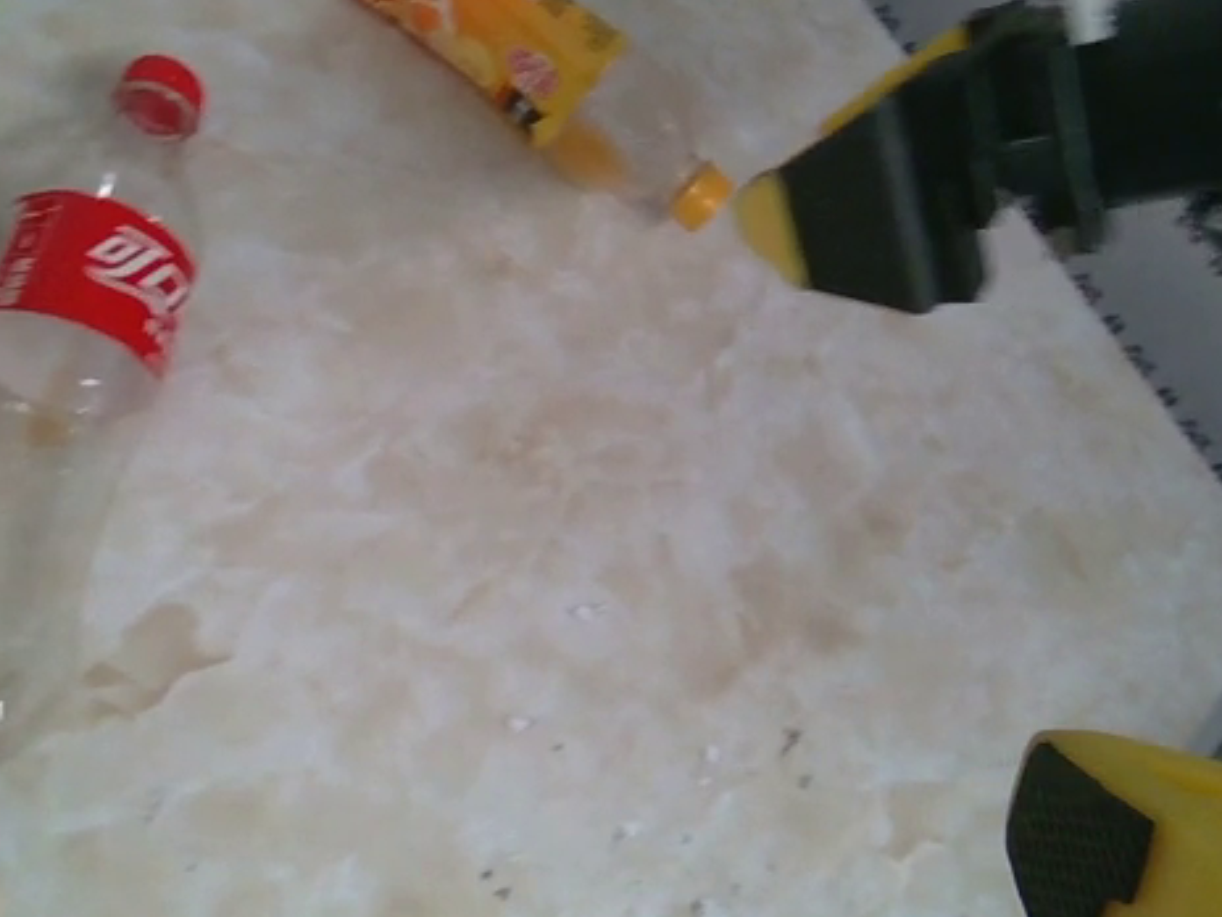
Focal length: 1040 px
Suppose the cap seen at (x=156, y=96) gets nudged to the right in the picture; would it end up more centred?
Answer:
yes
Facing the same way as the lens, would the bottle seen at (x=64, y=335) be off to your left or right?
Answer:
left
